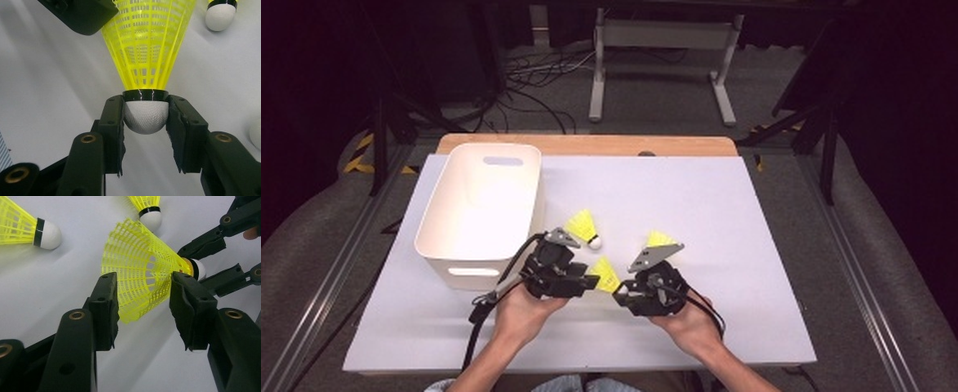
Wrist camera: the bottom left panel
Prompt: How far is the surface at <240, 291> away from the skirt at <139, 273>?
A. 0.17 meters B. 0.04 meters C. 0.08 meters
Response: A

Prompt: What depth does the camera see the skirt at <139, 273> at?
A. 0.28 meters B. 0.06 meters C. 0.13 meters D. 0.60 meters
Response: C

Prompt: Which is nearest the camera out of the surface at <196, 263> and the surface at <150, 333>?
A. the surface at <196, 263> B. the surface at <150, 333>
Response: A

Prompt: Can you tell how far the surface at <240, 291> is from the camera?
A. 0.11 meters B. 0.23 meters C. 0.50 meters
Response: B

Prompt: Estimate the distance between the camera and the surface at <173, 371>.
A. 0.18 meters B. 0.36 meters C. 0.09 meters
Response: A

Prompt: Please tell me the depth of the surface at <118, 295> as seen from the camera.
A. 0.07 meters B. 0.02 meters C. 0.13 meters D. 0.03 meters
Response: C

